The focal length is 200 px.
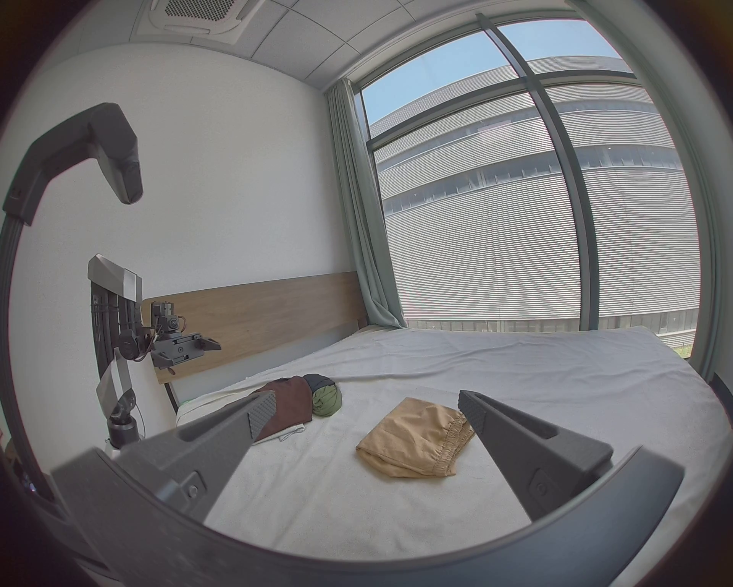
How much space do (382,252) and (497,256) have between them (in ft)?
2.65

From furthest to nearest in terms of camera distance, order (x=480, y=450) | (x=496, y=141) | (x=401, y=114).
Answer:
1. (x=401, y=114)
2. (x=496, y=141)
3. (x=480, y=450)

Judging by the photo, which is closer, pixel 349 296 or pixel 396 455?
pixel 396 455

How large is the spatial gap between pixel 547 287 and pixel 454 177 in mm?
952

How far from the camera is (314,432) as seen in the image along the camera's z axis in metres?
0.52

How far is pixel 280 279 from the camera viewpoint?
1.16 metres

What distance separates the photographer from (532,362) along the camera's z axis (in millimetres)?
641

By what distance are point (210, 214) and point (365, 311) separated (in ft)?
4.37

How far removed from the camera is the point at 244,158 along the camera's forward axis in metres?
1.02

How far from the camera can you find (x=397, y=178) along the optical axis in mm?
1452

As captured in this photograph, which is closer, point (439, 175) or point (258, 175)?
point (258, 175)

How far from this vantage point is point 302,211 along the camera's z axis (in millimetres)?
1358

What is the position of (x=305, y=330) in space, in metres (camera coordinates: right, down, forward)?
(-0.393, 0.235, 1.244)

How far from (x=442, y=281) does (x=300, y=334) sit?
102.5cm

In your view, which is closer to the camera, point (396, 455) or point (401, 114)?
point (396, 455)

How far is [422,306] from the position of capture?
145.0cm

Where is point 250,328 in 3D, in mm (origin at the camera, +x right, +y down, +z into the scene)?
(-629, 189, 978)

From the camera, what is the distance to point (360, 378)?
2.636ft

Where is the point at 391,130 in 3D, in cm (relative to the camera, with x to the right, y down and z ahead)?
(21.6, -138.8, 137.5)

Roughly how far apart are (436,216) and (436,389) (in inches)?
44.75

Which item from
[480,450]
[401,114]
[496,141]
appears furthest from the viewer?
[401,114]

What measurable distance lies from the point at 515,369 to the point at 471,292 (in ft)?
2.23

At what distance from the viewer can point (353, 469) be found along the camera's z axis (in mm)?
373
